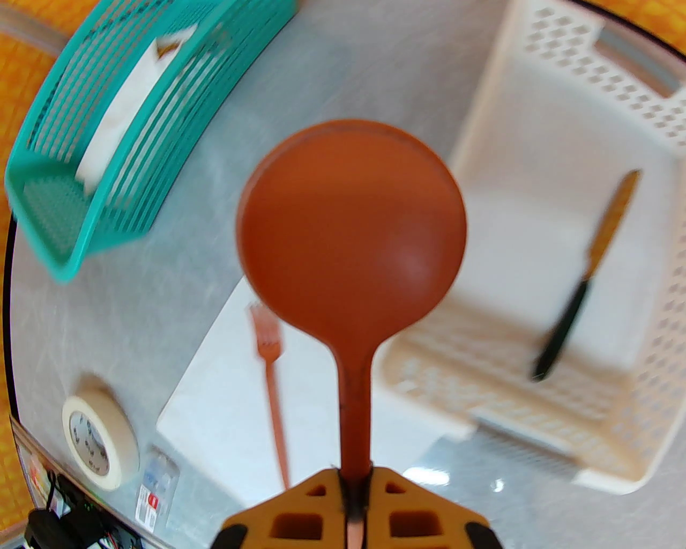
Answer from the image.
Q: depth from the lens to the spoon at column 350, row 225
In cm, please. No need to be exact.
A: 7 cm
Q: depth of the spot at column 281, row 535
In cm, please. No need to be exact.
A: 6 cm
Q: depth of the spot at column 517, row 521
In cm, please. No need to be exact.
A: 24 cm
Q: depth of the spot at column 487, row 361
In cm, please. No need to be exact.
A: 24 cm
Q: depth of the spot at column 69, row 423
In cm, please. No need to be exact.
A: 30 cm
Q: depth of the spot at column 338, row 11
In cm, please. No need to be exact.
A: 26 cm
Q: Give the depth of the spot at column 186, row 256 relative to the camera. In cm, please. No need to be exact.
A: 29 cm
